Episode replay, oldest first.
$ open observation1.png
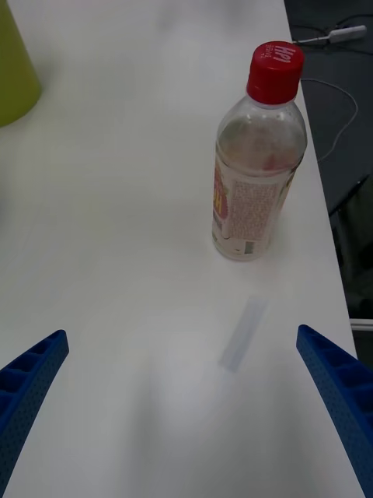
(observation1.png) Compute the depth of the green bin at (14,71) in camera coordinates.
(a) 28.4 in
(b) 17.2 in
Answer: b
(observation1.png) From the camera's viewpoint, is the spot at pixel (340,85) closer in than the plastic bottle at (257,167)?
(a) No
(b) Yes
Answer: a
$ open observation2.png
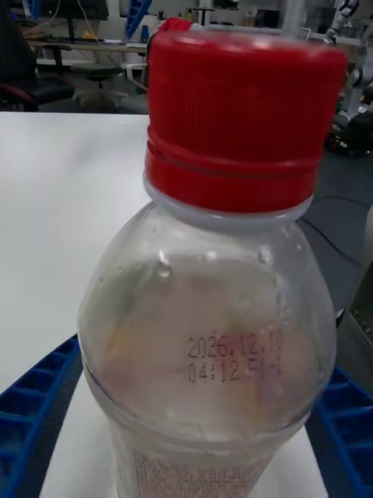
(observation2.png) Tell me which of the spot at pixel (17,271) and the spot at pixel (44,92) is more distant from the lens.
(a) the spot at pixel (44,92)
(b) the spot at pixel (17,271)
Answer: a
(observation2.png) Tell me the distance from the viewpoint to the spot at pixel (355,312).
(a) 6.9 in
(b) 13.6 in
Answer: b
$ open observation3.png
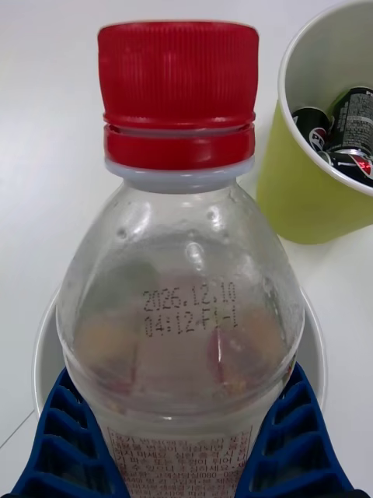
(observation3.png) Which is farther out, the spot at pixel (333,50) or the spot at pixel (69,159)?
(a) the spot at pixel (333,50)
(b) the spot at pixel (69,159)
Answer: b
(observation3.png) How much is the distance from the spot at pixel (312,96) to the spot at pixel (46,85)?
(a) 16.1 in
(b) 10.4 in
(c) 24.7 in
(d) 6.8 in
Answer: a
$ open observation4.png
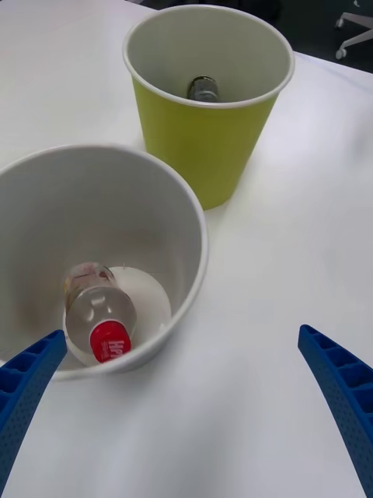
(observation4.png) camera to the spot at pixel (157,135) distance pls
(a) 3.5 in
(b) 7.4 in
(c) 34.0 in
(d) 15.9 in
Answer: d
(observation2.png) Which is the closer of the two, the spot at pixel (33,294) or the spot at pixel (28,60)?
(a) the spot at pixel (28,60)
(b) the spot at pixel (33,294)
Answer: b
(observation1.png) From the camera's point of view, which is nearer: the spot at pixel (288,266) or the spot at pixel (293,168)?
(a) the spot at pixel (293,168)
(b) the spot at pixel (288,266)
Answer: a
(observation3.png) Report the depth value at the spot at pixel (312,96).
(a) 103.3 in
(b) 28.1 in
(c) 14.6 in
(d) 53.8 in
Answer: c
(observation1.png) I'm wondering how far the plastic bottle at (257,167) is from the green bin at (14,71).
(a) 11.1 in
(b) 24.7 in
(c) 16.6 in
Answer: c
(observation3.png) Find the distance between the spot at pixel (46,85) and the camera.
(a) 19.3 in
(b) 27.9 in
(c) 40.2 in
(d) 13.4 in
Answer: a
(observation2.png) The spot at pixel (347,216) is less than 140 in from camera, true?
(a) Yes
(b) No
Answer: a
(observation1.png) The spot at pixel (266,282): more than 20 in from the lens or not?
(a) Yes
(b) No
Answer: b
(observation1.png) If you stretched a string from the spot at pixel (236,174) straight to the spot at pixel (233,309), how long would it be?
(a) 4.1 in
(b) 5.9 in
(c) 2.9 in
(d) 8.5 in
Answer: b
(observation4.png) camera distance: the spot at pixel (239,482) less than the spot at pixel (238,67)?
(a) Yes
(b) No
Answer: a
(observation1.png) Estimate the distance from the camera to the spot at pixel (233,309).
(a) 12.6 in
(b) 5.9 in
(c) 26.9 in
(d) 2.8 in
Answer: a
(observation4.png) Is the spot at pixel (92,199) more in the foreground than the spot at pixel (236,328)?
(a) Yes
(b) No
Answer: a
